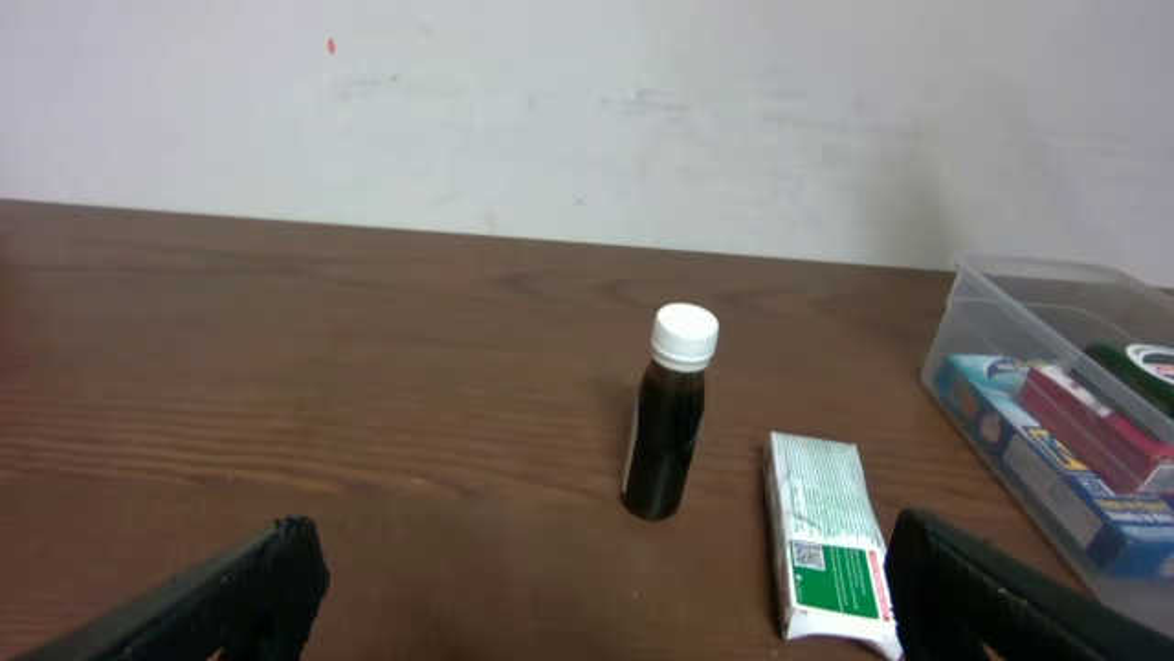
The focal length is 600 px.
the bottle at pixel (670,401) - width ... 32 millimetres
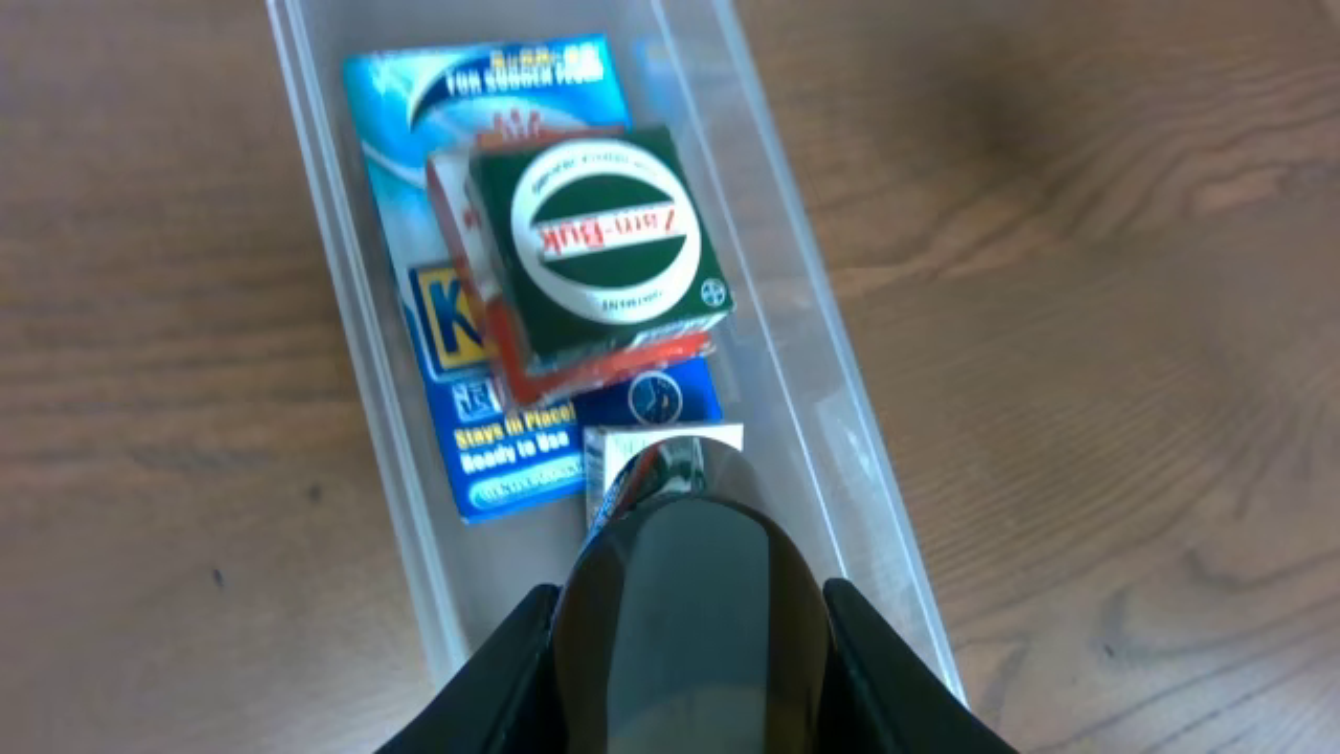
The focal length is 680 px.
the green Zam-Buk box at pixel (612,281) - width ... 60 millimetres
